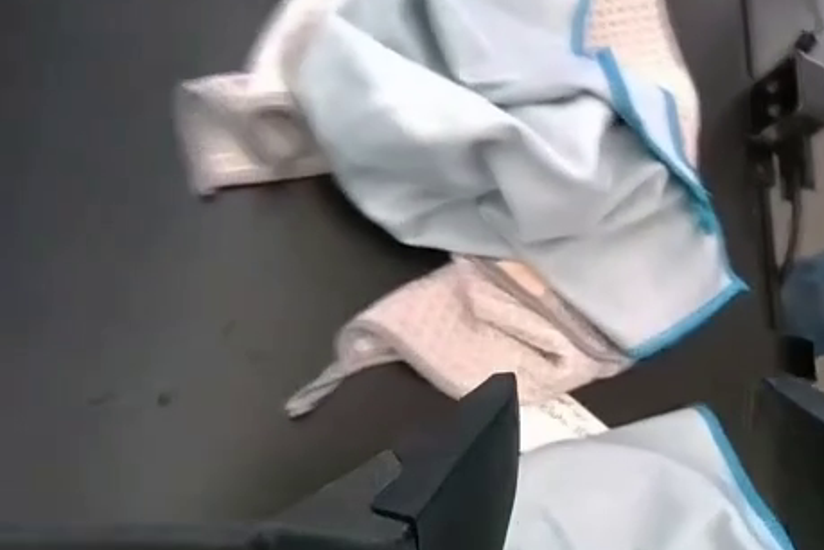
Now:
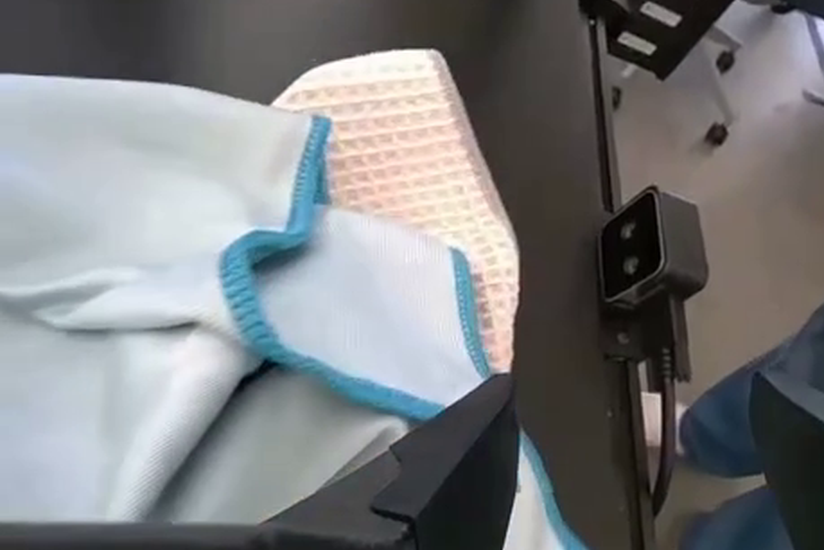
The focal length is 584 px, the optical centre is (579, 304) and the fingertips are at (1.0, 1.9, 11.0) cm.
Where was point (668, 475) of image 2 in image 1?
[791, 267]
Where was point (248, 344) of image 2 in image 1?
[614, 104]
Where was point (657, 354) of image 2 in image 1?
[790, 175]
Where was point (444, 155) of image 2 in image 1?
[645, 25]
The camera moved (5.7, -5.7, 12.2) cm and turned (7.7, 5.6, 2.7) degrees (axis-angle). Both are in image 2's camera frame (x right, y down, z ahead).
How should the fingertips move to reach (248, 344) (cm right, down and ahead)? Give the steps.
Match in image 1: (614, 104)
Lens distortion: small
Without the rotation = (614, 104) rotated by (-7.7, -5.6, -2.7) degrees = (549, 188)
Shift in x = 549 - 248 = 301 px
Pixels from centre = 549 - 579 = -30 px
Depth = (focal length · move right - pixels from centre · move ahead) / shift = (584 · 5.7 - (-30) · 12.2) / 301 = (3328.8 - (-366)) / 301 = 3694.8 / 301 = 12.3 cm
Right of the camera = (x - centre x) · depth / focal length = (248 - 579) · 12.3 / 584 = -7.0 cm
Down from the camera = (y - centre y) · depth / focal length = (344 - 304) · 12.3 / 584 = 0.8 cm
Offset = (right, down, depth) - fingertips = (-7.0, 0.8, 12.3) - (1.0, 1.9, 11.0) = (-8.0, -1.1, 1.3) cm
Between the fingers? no
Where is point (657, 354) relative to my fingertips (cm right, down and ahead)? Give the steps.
Match in image 1: (790, 175)
Lens distortion: small
Without the rotation = (790, 175) rotated by (-7.7, -5.6, -2.7) degrees = (720, 250)
Shift in y = 250 - 354 = -104 px
Pixels from centre = 250 - 304 = -54 px
Depth = (focal length · move down - pixels from centre · move ahead) / shift = (584 · (-5.7) - (-54) · 12.2) / (-104) = (-3328.8 - (-658.8)) / (-104) = -2670 / (-104) = 25.7 cm
Right of the camera = (x - centre x) · depth / focal length = (657 - 579) · 25.7 / 584 = 3.4 cm
Down from the camera = (y - centre y) · depth / focal length = (354 - 304) · 25.7 / 584 = 2.2 cm
Offset = (right, down, depth) - fingertips = (3.4, 2.2, 25.7) - (1.0, 1.9, 11.0) = (2.4, 0.3, 14.7) cm
Between the fingers? no
